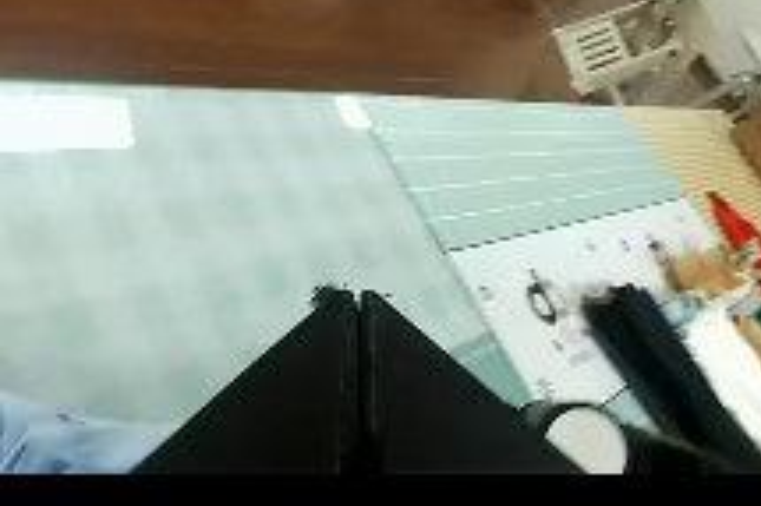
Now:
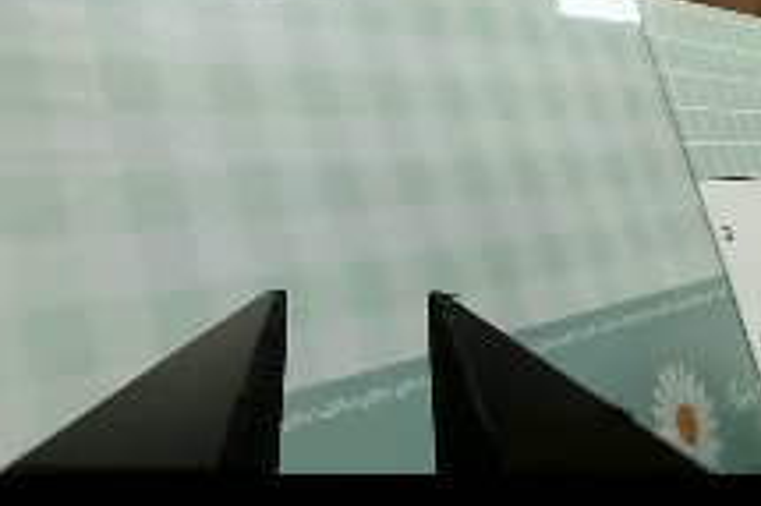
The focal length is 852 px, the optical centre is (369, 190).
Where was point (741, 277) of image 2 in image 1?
[506, 330]
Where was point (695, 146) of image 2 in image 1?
[439, 222]
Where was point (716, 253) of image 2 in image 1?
[477, 312]
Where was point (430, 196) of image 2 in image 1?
[171, 314]
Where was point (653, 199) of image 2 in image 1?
[405, 276]
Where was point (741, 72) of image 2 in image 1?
[472, 149]
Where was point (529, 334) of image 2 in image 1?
hidden
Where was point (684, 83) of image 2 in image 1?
[420, 167]
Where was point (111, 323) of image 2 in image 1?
out of view
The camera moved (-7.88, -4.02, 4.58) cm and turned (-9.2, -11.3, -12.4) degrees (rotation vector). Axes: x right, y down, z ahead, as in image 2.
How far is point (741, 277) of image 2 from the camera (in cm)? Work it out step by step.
Same point in image 1: (506, 330)
Lens distortion: small
With the camera's turn undone = (506, 330) rotated by (9.2, 11.3, 12.4) degrees = (661, 242)
Disparity in x = 661 - 741 = -80 px
Pixels from centre = 661 - 369 = 292 px
Depth = (focal length * move right - pixels from centre * move ahead) / disparity = (852 * (-7.88) - 292 * 4.58) / (-80) = (-6713.76 - 1337.36) / (-80) = -8051.12 / (-80) = 100.6 cm
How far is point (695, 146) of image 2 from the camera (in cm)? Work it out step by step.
Same point in image 1: (439, 222)
Lens distortion: small
With the camera's turn undone = (439, 222) rotated by (9.2, 11.3, 12.4) degrees = (619, 118)
Disparity in x = 619 - 695 = -76 px
Pixels from centre = 619 - 369 = 250 px
Depth = (focal length * move right - pixels from centre * move ahead) / disparity = (852 * (-7.88) - 250 * 4.58) / (-76) = (-6713.76 - 1145) / (-76) = -7858.76 / (-76) = 103.4 cm
